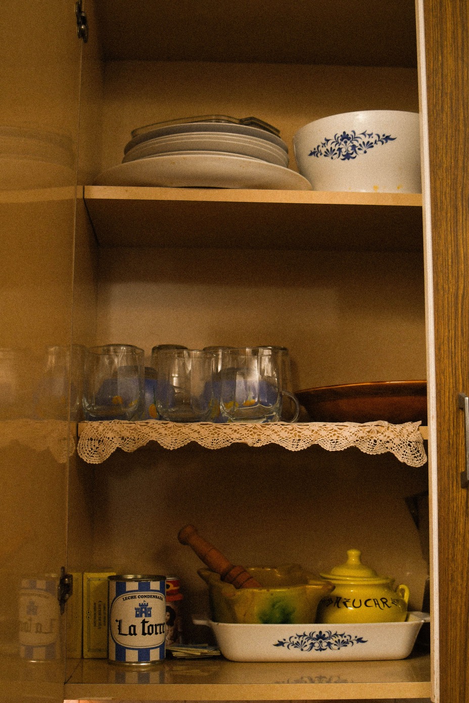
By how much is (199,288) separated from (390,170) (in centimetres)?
41

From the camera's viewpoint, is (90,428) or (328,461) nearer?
(90,428)

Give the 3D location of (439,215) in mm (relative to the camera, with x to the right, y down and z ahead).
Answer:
(287, -191, 967)

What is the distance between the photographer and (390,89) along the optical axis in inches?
54.3

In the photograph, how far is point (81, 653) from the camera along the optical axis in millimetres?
1046

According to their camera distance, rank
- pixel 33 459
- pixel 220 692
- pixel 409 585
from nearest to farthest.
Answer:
pixel 33 459 → pixel 220 692 → pixel 409 585

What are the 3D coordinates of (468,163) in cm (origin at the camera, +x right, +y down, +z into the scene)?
(33, -26, 97)

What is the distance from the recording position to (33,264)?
68cm

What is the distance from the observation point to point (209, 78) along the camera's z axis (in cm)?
137

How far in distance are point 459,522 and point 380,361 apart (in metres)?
0.44

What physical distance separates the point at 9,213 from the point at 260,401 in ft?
1.80

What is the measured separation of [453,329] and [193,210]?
438 mm

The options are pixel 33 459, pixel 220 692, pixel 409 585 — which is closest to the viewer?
pixel 33 459

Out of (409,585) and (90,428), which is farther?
(409,585)

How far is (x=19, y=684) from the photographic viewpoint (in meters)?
0.61

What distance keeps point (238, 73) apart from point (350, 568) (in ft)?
3.14

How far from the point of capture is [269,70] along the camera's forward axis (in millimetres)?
1376

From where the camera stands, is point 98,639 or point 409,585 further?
point 409,585

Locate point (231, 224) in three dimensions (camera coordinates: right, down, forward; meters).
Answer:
(-0.01, -0.21, 1.16)

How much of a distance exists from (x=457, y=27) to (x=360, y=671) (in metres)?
0.94

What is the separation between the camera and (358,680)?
3.06ft

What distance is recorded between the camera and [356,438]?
3.20 ft

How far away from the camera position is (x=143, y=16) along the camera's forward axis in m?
1.23
